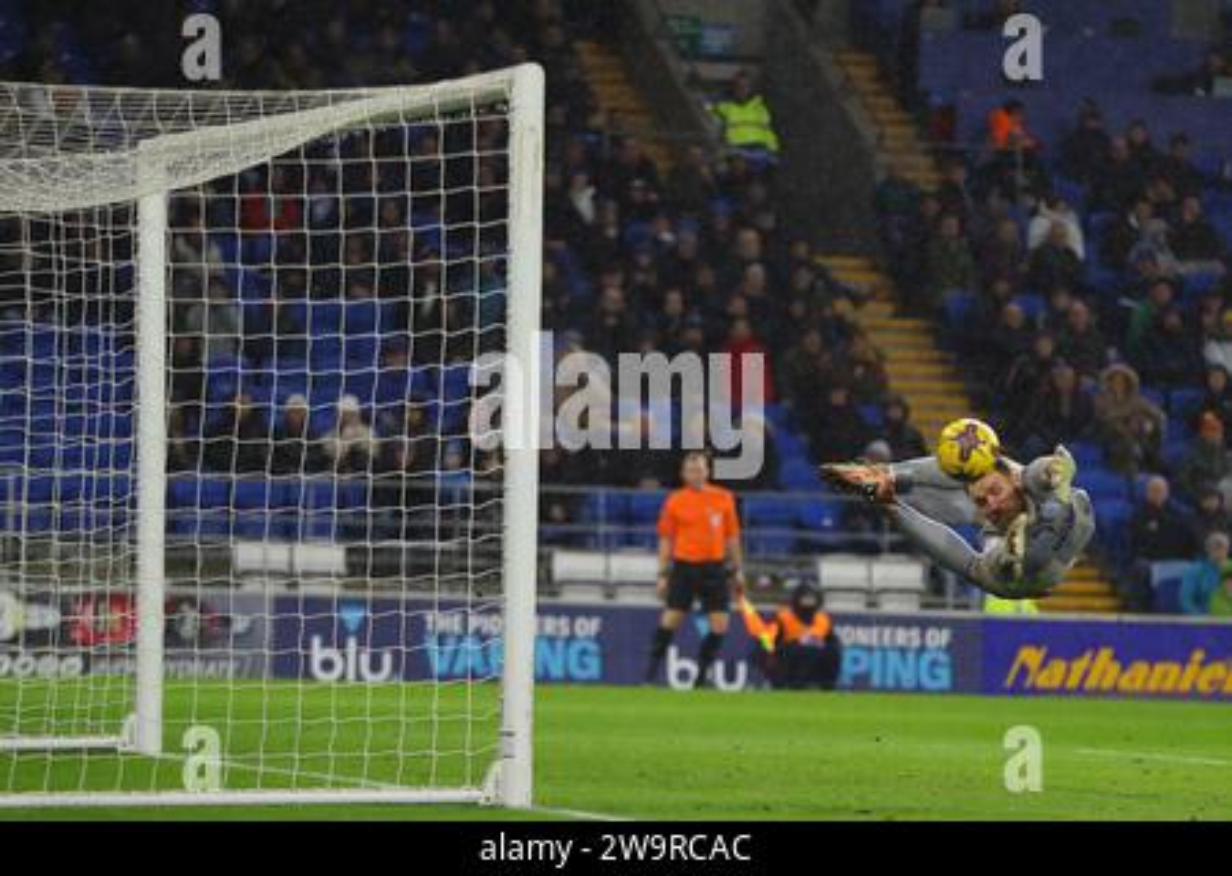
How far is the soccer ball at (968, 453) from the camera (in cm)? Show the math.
Edges: (934, 449), (1002, 449)
Physical size: about 29.8 cm
Apparent size = 1002 - 934 = 68 px
Focal length: about 2940 px
Distance = focal length * physical size / apparent size = 2940 * 29.8 / 68 = 1288.4 cm
